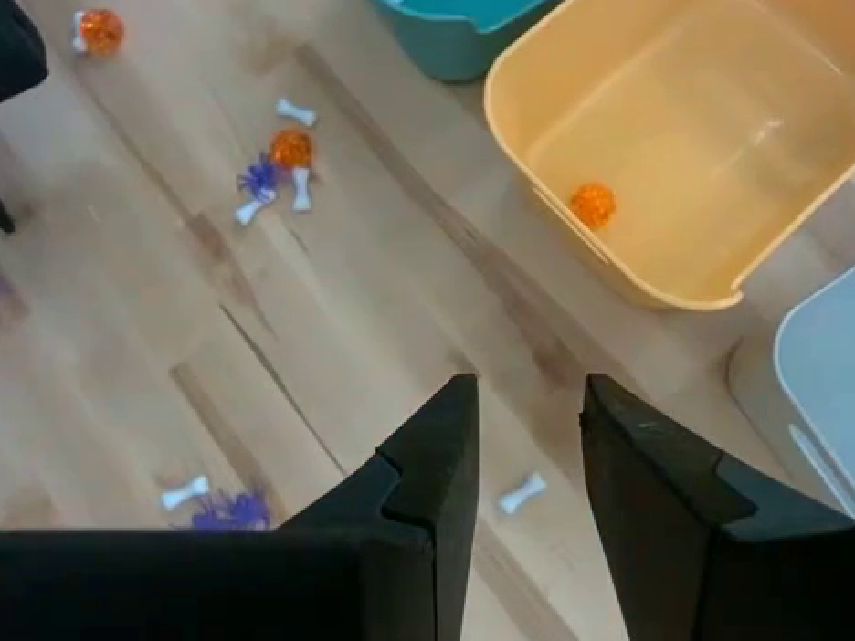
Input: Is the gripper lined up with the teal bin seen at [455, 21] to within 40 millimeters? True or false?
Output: false
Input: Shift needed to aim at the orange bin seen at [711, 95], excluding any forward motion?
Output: 114 millimeters to the right, then 51 millimeters up
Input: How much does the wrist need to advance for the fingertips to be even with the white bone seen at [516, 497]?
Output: 149 millimeters
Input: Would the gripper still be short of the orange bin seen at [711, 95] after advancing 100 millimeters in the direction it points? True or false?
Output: true
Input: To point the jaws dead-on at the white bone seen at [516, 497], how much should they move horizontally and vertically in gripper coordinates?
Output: 5 millimeters to the right, then 138 millimeters down
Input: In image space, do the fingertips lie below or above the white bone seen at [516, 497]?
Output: above
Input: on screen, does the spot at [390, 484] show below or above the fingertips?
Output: below
